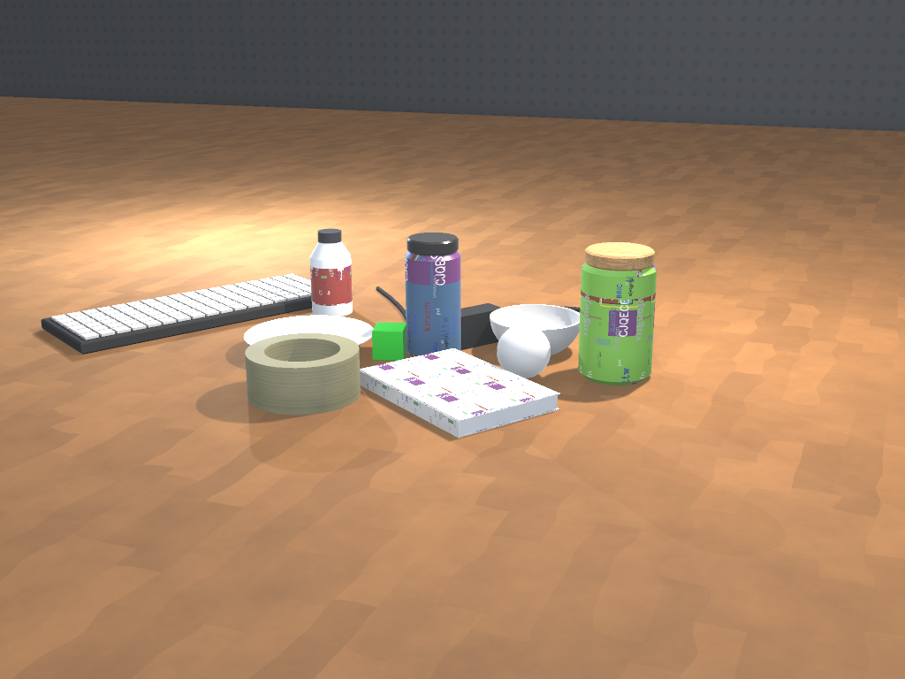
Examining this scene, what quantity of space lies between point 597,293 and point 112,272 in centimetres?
82.4

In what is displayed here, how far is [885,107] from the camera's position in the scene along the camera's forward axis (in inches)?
129.39

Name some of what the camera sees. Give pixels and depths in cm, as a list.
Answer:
- jar (432, 293): 115.7 cm

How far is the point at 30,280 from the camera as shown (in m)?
1.544

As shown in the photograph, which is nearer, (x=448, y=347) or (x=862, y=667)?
(x=862, y=667)

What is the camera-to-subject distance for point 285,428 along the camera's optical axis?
1.003m

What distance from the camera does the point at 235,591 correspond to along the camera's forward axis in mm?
724

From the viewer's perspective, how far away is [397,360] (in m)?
1.190

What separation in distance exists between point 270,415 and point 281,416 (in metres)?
0.012

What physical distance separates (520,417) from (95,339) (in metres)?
0.520

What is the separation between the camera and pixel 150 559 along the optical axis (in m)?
0.767

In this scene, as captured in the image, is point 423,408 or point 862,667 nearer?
point 862,667

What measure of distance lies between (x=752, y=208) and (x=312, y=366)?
4.246ft

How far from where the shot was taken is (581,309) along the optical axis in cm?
111.3

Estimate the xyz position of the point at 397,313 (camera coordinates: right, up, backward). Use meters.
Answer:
(-0.071, 0.033, -1.374)

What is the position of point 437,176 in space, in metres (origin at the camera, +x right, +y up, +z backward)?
(-0.034, 0.375, -2.463)

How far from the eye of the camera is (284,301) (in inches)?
54.18

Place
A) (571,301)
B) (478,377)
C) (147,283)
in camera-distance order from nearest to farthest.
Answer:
(478,377), (571,301), (147,283)
